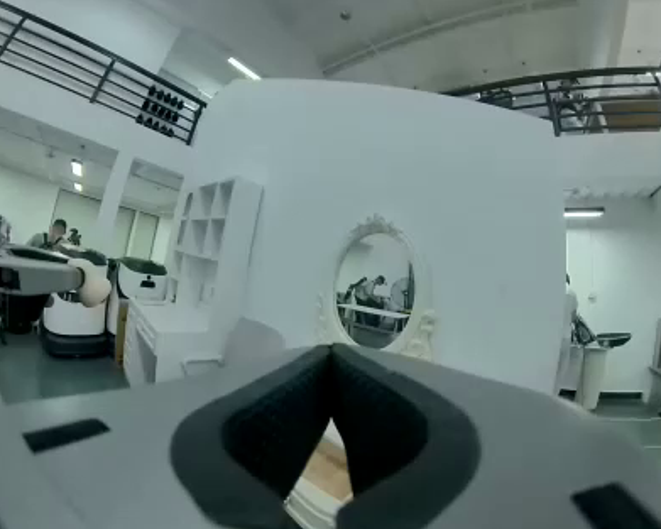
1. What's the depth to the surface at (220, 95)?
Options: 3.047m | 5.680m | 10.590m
3.047m
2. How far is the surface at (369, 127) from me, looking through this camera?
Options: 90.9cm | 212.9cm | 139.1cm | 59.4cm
139.1cm
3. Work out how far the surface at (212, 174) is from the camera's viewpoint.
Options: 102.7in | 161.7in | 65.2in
102.7in
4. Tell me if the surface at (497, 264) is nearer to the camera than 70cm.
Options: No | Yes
No
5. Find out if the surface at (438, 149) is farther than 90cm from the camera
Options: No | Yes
Yes
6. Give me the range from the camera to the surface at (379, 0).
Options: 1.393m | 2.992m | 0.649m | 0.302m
2.992m
